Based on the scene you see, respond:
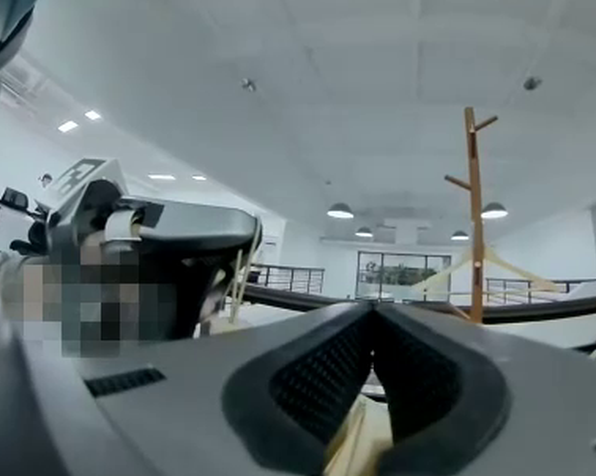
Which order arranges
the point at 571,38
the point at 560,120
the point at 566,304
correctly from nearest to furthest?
the point at 566,304, the point at 571,38, the point at 560,120

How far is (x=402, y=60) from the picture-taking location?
2.153 metres

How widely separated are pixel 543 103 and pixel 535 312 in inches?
132.81

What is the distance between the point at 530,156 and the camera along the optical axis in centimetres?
283.0

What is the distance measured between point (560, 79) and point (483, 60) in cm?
115.9

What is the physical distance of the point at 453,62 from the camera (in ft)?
6.157

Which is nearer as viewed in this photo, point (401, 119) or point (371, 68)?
point (371, 68)

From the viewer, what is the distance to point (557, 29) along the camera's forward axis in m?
0.814

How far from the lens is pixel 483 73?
5.978ft

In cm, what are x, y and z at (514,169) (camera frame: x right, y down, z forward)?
(417.3, -119.6, 323.0)

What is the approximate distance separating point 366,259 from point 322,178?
2.826 m

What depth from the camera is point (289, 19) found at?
2008mm

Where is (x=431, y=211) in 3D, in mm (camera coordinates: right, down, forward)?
(3716, -636, 5984)

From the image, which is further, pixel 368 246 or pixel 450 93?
pixel 368 246

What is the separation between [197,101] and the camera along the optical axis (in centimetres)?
323.6

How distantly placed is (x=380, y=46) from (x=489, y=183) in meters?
3.944

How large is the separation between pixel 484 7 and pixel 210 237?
2.881 metres

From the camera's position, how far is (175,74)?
2.841 m

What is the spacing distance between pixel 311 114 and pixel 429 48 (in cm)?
211.6

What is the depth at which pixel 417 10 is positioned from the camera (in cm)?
145.4

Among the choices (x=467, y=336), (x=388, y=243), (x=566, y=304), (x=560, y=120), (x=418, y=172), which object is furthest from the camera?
(x=388, y=243)

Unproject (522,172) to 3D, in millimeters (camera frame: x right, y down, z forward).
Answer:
(4443, -1149, 3242)

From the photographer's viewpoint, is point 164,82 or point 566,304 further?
point 164,82
